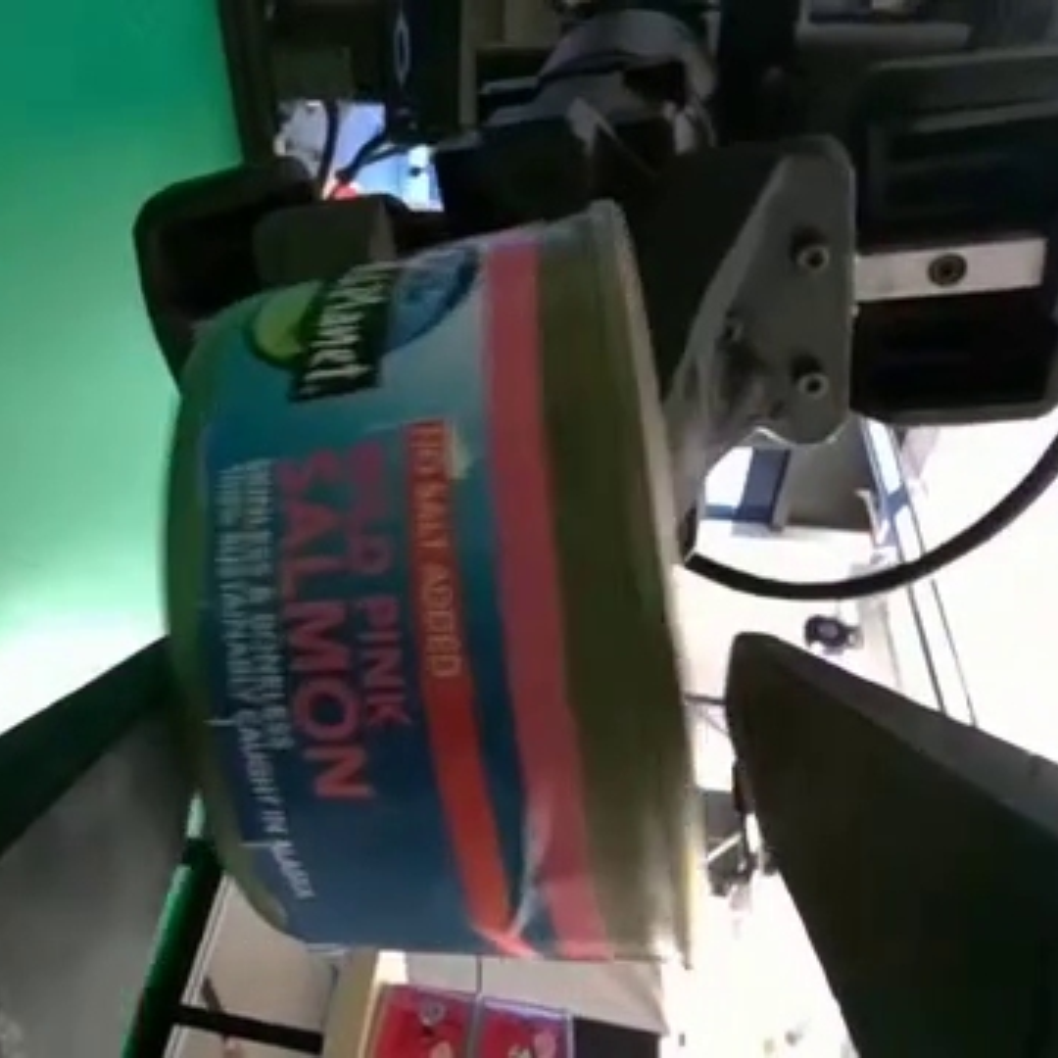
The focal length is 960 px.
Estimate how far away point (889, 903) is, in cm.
8.0
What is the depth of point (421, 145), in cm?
50.6
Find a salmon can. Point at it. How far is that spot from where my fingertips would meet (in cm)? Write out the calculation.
Where the fingertips would meet: pixel (488, 685), depth: about 10.9 cm
Salmon can: pixel (424, 553), depth: about 8.4 cm
Forward = object depth - fingertip depth = 8.4 - 10.9 = -2.5 cm
Right of the fingertips: about -0.8 cm
Down from the fingertips: about -1.6 cm
Distance = sqrt(forward^2 + right^2 + down^2) = sqrt((-2.5)^2 + (-0.8)^2 + (-1.6)^2) = 3.1 cm
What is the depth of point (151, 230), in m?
0.203
